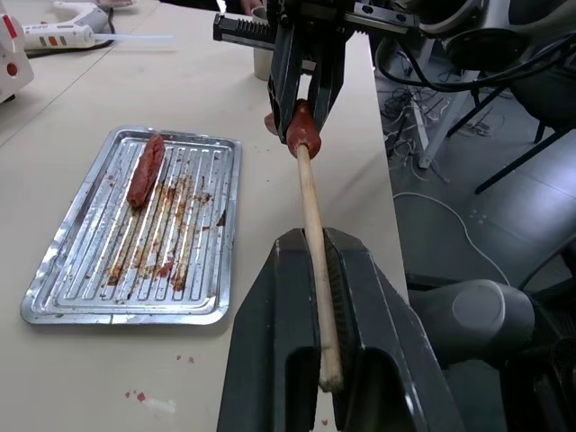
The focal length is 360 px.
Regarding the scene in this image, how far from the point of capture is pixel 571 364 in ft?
1.00

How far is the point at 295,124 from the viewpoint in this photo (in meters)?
0.18

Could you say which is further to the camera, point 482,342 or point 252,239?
point 482,342

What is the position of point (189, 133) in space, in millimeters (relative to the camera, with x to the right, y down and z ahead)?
(-107, -93, 385)

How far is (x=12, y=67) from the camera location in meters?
0.37

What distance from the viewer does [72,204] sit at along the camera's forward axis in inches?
12.00

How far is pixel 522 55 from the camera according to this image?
0.978 feet

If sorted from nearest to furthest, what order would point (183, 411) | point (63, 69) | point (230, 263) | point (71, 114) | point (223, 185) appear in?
point (183, 411) → point (230, 263) → point (223, 185) → point (71, 114) → point (63, 69)

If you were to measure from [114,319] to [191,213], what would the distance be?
111 mm

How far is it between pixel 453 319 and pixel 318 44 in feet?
1.18

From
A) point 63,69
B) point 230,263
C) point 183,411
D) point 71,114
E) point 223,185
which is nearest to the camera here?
point 183,411

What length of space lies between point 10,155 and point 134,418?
0.29 meters

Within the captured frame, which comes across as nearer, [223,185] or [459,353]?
[223,185]

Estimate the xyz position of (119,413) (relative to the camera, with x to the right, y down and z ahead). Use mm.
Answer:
(-102, 119, 212)

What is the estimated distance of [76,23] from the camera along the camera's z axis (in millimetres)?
504

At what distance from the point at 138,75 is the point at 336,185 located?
32.2 centimetres

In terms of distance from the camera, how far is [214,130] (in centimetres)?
40.6

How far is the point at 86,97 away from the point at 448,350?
543mm

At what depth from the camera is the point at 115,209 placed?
31.2 centimetres

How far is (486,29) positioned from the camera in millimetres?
282

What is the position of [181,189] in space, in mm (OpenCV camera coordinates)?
(-100, -28, 335)

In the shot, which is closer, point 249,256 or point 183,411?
point 183,411

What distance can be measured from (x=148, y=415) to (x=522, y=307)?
382 millimetres
